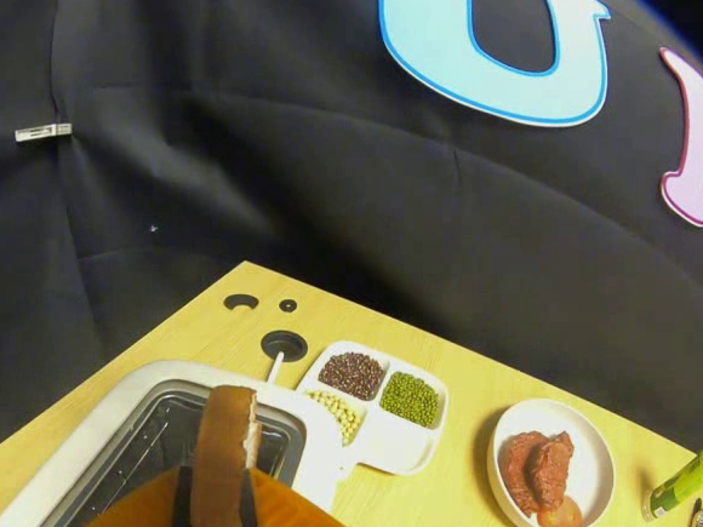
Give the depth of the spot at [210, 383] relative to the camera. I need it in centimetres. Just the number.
18.1
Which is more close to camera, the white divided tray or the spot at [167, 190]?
white divided tray
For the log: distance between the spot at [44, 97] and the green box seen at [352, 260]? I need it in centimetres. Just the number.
can't see any green box
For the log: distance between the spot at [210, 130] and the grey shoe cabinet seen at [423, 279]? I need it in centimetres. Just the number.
not visible
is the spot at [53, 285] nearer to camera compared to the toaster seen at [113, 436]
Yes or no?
no
